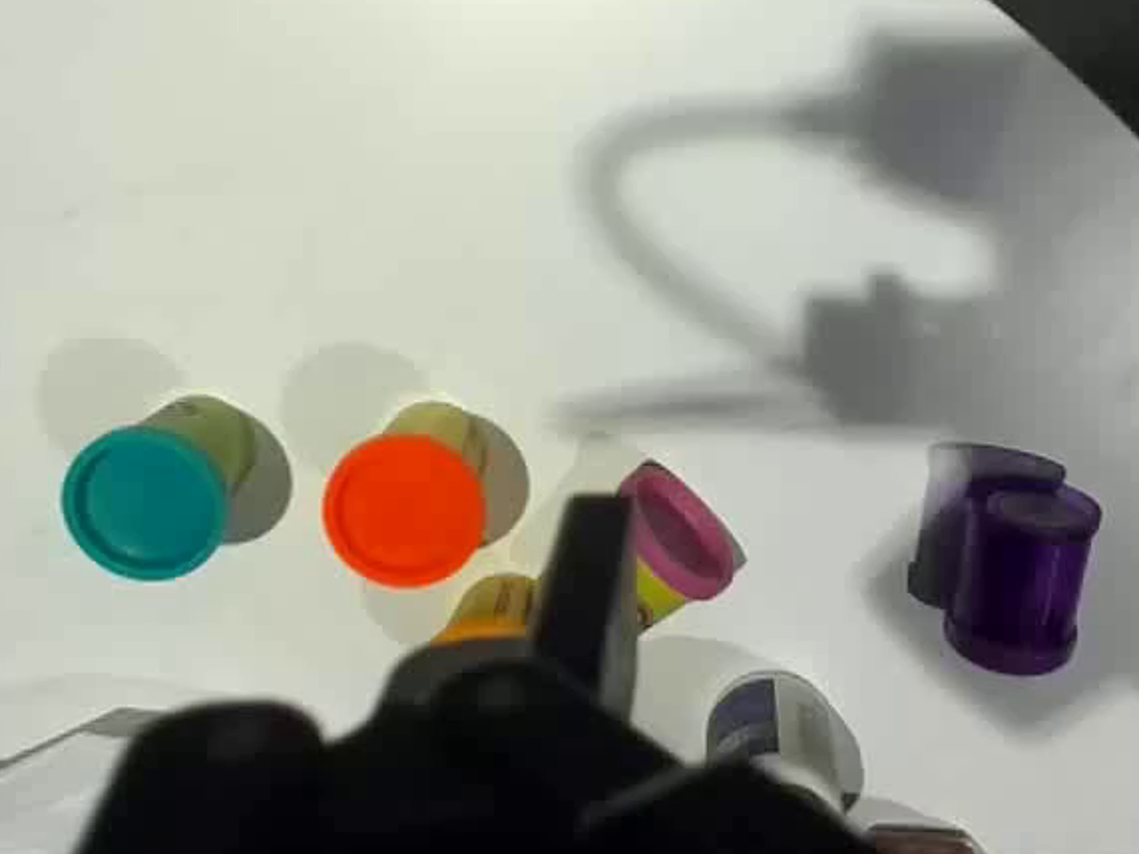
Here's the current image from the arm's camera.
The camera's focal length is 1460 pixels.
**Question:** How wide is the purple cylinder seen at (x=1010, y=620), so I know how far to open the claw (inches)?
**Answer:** 1.6 in or so.

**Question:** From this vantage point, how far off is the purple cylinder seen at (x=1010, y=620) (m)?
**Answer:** It's about 0.490 m away.

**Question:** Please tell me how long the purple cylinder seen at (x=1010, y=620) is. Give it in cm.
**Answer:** It's 6.2 cm long.

